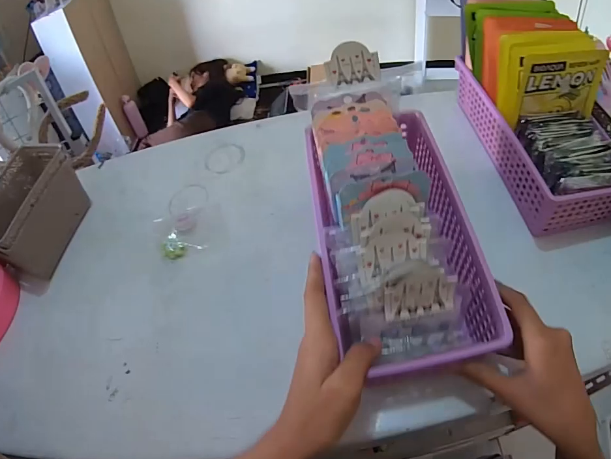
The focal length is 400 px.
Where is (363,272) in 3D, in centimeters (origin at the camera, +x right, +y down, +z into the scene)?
(3.9, 2.9, 26.7)

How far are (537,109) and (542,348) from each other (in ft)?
0.796

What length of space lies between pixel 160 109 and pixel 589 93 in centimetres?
238.4

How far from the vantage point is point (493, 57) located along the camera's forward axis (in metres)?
0.344

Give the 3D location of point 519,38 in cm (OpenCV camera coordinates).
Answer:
(18.7, -17.7, 29.7)

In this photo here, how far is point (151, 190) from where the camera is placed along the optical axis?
1.516 feet

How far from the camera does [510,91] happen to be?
0.325 m

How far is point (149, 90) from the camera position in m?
2.342

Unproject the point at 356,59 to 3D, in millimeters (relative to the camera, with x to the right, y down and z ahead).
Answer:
(39, -145, 319)

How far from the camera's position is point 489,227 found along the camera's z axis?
1.185 feet

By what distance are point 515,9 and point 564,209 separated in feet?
0.732

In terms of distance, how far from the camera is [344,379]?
0.220 meters

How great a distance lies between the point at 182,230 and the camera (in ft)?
1.359

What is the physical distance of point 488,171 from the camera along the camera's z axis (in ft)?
1.329

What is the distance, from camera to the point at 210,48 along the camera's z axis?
7.214 ft
